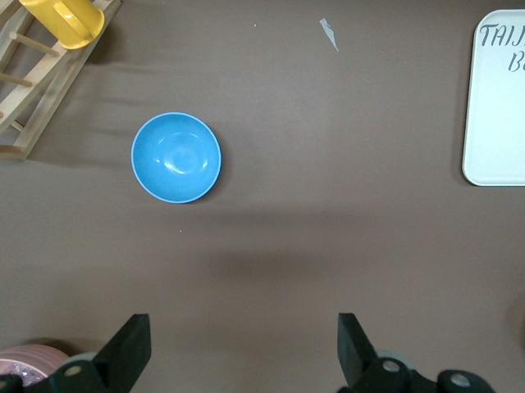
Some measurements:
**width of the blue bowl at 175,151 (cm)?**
Approximately 13.4 centimetres.

